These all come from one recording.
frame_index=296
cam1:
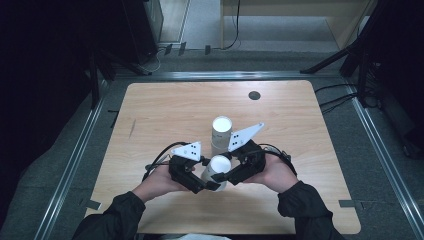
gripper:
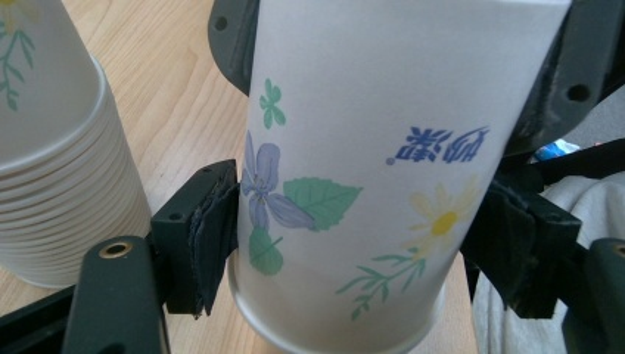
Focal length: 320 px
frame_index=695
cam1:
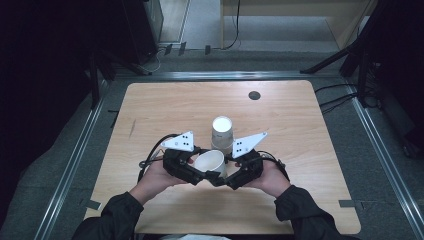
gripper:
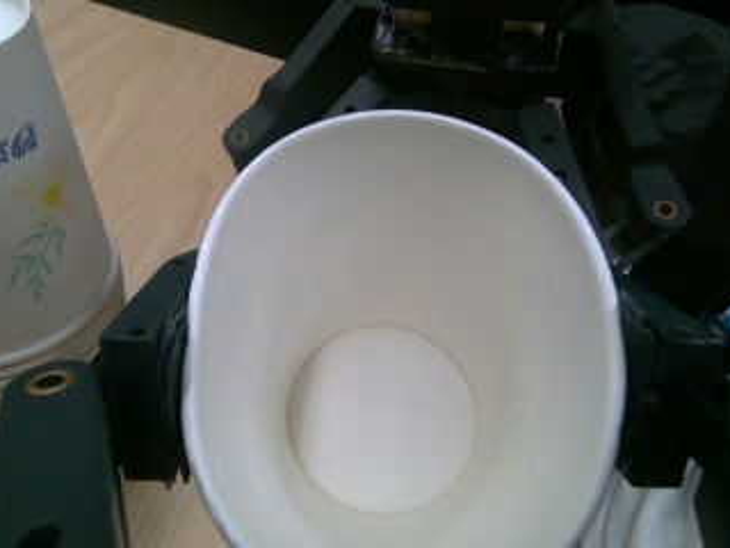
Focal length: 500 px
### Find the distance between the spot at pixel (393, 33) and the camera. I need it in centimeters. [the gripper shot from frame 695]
That's 14 cm.

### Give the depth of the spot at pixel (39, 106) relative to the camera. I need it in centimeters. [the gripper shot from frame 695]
Estimated at 11 cm.

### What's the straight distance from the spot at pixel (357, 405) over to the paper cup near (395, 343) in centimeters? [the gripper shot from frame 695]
Somewhere around 2 cm.

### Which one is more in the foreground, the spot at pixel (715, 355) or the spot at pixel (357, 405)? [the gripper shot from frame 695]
Pretty sure it's the spot at pixel (715, 355).

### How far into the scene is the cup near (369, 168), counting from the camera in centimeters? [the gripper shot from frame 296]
Somewhere near 6 cm.

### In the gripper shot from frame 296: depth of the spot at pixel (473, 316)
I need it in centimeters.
It's about 22 cm away.

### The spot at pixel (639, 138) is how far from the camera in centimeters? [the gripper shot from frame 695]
12 cm from the camera.

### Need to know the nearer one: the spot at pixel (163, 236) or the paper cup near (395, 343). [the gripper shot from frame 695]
The paper cup near (395, 343) is nearer the lens.

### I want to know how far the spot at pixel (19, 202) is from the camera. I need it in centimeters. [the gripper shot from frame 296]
Looks like 11 cm.

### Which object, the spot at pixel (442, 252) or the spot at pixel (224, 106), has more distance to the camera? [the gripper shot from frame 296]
The spot at pixel (224, 106), it's more distant.

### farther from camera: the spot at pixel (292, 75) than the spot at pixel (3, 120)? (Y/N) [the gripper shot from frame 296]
N

